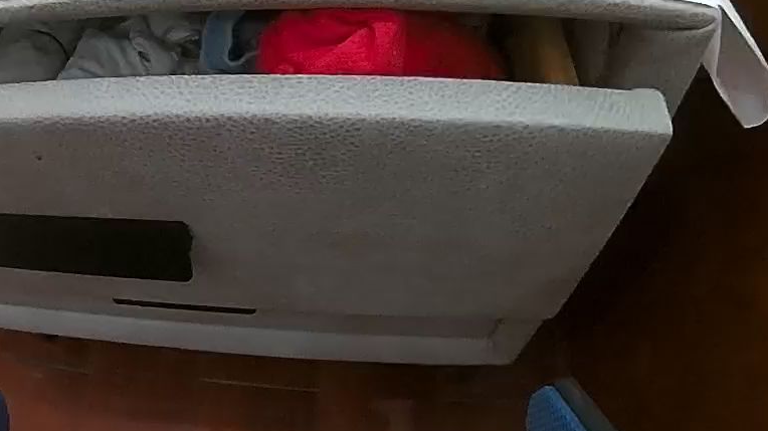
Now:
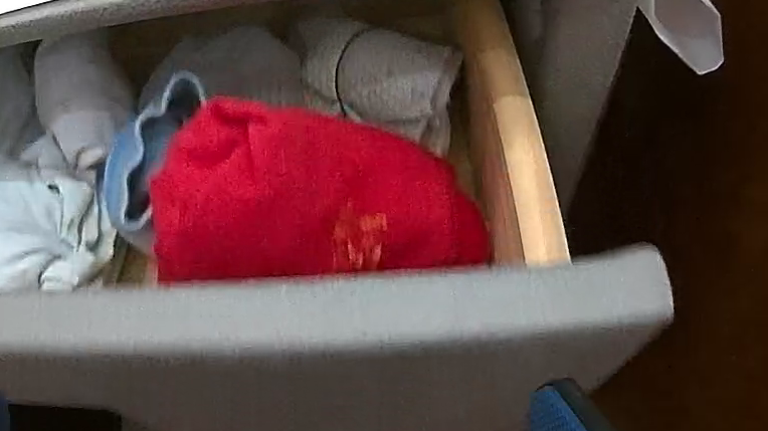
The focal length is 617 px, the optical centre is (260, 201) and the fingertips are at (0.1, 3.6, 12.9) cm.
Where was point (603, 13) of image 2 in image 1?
[669, 62]
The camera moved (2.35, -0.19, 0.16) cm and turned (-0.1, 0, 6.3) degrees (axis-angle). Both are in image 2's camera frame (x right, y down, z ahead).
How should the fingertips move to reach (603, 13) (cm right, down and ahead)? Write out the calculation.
In image 1: (669, 62)
Lens distortion: too large to triangulate
Depth ≈ 17.3 cm
Right of the camera ≈ 11.3 cm
Down from the camera ≈ -6.2 cm
From the fingertips = (right, down, depth) − fingertips = (11.3, -6.2, 17.3) − (0.1, 3.6, 12.9) = (11.2, -9.8, 4.4) cm
If I closed now, would that point be between the fingertips? no
